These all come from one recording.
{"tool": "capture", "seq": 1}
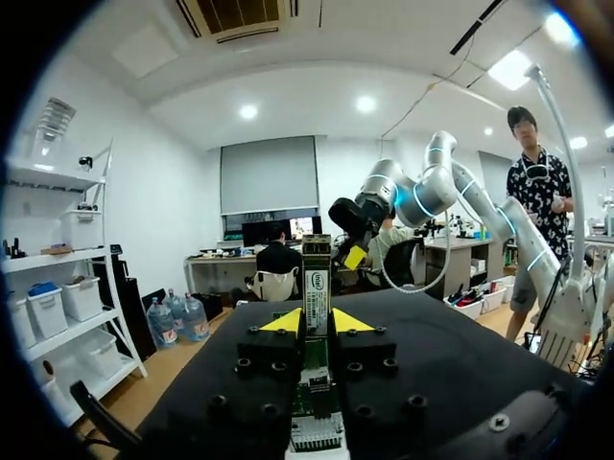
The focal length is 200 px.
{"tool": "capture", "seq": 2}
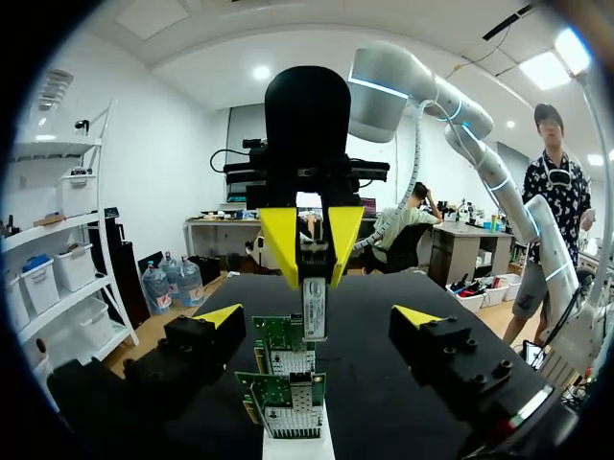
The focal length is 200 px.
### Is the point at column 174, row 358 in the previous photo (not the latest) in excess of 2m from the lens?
no

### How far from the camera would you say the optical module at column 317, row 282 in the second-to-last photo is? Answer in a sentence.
In camera coordinates, the optical module at column 317, row 282 in the second-to-last photo has a depth of 0.11m.

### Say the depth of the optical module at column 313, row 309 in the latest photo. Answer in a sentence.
From the lens, the optical module at column 313, row 309 in the latest photo is about 0.11m away.

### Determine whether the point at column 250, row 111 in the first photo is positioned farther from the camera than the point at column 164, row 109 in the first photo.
yes

